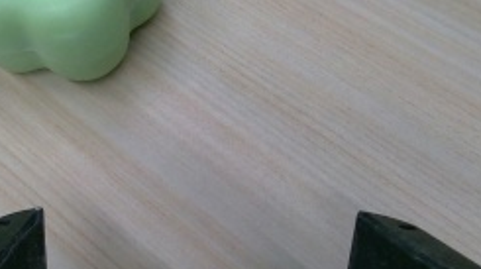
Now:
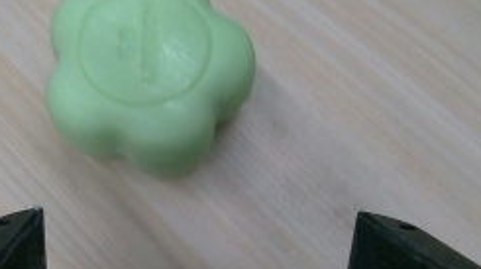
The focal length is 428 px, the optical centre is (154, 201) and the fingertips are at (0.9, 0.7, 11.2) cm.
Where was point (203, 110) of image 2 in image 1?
out of view
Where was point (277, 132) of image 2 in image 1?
[208, 27]
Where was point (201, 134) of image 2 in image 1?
[104, 4]
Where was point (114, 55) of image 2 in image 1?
out of view
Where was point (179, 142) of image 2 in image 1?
[79, 12]
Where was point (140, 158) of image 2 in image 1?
[47, 43]
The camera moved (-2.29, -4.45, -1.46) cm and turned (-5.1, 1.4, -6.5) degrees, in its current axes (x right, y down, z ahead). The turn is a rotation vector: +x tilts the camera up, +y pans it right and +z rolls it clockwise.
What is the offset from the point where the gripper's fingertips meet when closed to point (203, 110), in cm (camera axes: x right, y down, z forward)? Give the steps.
In image 1: out of view, so can't triangulate
Estimated depth ≈ 12.1 cm
Right of the camera = (x - centre x) × depth / focal length = (203 - 154) × 12.1 / 428 = 1.4 cm
Down from the camera = (y - centre y) × depth / focal length = (110 - 201) × 12.1 / 428 = -2.6 cm
Offset = (right, down, depth) - fingertips = (1.4, -2.6, 12.1) - (0.9, 0.7, 11.2) = (0.5, -3.3, 0.9) cm
Between the fingers? no
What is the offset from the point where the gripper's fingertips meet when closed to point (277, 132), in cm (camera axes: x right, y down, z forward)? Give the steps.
In image 1: (208, 27)
Lens distortion: small
Corrected for the turn = (208, 27) rotated by (5.1, -1.4, 6.5) degrees = (222, -11)
Parallax in y = -11 - 132 = -143 px
Pixels from centre = -11 - 201 = -212 px
Depth = (focal length × move down - pixels from centre × move ahead) / parallax = (428 × (-4.45) - (-212) × (-1.46)) / (-143) = (-1904.6 - 309.52) / (-143) = -2214.12 / (-143) = 15.5 cm
Right of the camera = (x - centre x) × depth / focal length = (277 - 154) × 15.5 / 428 = 4.5 cm
Down from the camera = (y - centre y) × depth / focal length = (132 - 201) × 15.5 / 428 = -2.5 cm
Offset = (right, down, depth) - fingertips = (4.5, -2.5, 15.5) - (0.9, 0.7, 11.2) = (3.6, -3.2, 4.3) cm
Between the fingers? no
